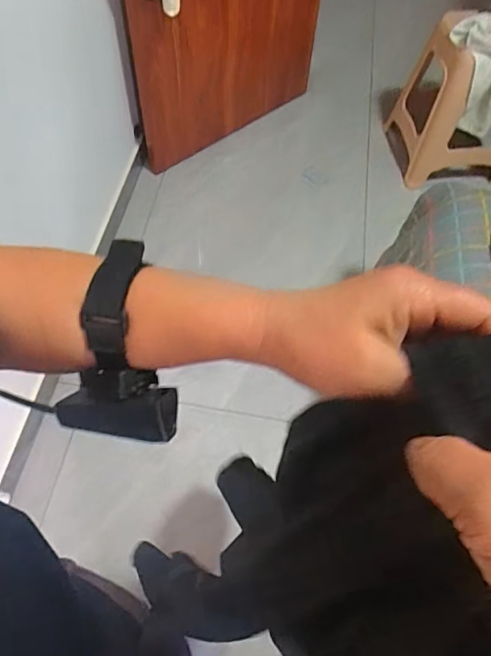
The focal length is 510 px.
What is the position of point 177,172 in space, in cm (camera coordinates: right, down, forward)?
(-25.7, -58.4, 189.1)

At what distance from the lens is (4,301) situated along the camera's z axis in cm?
29.2

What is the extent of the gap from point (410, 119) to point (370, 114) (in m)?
0.206

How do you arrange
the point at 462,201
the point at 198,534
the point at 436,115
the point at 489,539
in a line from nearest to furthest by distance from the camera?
the point at 489,539 < the point at 462,201 < the point at 198,534 < the point at 436,115

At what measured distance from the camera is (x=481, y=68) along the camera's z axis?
1.471 metres

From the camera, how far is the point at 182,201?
1.920m

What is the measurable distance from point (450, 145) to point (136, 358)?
167.7 cm

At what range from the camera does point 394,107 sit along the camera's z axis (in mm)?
1885

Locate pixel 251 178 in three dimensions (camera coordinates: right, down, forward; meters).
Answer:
(0.021, -0.567, 1.916)

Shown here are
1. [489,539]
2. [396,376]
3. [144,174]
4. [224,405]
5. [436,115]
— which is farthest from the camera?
[144,174]

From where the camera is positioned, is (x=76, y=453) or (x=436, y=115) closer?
(x=76, y=453)

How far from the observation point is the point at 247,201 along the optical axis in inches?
74.98

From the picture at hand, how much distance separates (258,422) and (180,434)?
0.689ft

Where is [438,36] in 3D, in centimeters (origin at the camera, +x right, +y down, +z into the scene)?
(61.8, -93.4, 164.1)

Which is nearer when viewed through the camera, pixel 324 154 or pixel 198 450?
pixel 198 450

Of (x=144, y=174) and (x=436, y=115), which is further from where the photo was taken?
(x=144, y=174)

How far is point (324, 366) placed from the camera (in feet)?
0.783

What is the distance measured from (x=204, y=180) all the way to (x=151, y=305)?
5.622 ft

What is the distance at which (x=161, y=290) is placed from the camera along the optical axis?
0.914 feet

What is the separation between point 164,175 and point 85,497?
118.5 cm

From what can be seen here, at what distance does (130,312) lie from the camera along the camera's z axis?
0.913 ft

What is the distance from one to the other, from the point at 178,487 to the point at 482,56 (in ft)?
4.745

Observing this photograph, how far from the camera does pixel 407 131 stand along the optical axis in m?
1.810
